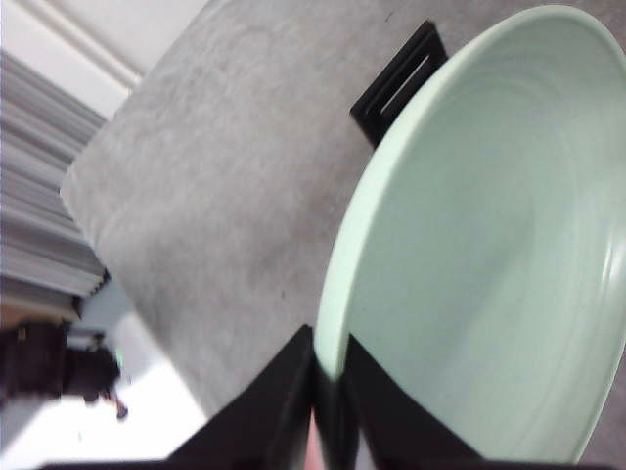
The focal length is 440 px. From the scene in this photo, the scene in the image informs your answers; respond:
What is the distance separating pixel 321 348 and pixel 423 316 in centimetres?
4.4

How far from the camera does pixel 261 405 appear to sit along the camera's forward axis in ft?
0.265

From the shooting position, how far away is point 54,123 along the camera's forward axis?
1.328 meters

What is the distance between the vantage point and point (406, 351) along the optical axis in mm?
126

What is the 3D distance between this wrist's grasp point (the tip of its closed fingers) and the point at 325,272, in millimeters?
351

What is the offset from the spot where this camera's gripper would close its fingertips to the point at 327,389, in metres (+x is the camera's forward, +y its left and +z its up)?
(-0.025, 0.000, -0.005)

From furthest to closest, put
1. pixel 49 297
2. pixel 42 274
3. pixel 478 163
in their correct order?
1. pixel 49 297
2. pixel 42 274
3. pixel 478 163

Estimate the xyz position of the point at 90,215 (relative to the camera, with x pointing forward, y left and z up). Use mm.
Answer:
(678, 352, 27)

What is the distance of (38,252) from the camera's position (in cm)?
151.7

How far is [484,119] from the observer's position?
5.27 inches

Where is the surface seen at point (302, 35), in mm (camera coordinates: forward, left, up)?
(612, 25, 273)

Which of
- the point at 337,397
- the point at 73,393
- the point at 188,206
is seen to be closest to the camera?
the point at 337,397

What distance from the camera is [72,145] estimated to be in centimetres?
140.3

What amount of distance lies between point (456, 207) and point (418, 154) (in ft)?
0.086

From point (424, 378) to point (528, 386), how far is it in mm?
70

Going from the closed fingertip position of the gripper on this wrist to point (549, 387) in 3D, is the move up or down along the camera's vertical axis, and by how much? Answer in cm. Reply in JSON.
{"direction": "down", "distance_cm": 3.4}

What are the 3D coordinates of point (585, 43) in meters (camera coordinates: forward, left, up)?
(0.133, -0.080, 0.057)

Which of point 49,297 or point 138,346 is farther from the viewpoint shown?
point 49,297

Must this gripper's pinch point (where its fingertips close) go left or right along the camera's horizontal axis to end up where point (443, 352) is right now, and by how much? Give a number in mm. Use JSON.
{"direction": "right", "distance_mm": 38}

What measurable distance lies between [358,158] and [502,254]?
36.3 cm

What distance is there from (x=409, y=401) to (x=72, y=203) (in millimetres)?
754

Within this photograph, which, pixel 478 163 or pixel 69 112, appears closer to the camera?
pixel 478 163

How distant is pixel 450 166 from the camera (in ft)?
0.422

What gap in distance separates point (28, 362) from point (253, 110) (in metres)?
0.394

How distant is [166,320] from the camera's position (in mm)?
545

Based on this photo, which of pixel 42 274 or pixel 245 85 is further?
pixel 42 274

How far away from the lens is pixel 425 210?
0.124m
